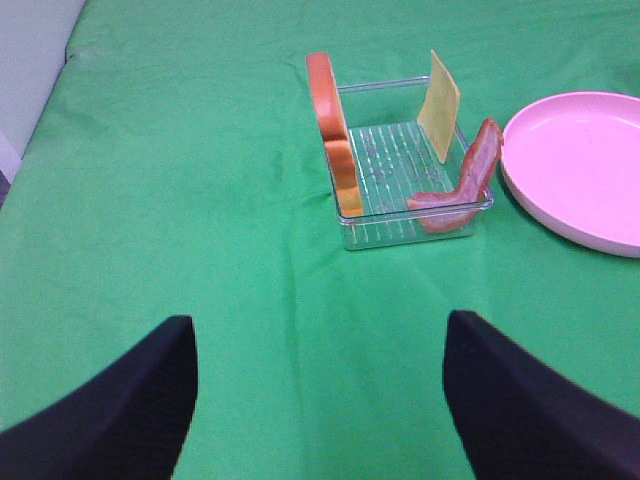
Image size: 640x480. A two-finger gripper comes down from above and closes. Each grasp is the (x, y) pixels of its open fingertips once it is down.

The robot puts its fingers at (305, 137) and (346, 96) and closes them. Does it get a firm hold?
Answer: No

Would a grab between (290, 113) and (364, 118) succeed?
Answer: Yes

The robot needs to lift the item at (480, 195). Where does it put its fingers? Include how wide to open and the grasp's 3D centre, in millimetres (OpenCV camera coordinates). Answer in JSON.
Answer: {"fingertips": [[293, 132], [386, 138]], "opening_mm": 76, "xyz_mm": [17, -68, 405]}

